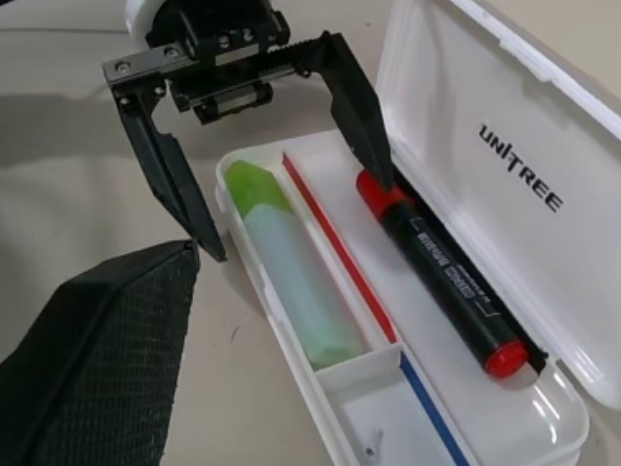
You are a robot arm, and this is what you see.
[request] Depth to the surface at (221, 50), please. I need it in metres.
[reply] approx. 0.253 metres
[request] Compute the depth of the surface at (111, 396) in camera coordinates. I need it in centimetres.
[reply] approx. 7.2 centimetres
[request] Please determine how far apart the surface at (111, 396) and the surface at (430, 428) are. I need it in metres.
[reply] approx. 0.192 metres
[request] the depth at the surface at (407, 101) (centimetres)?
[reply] approx. 32.7 centimetres
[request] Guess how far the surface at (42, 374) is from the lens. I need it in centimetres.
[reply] approx. 6.5 centimetres
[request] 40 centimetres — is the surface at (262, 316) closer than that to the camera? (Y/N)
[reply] Y
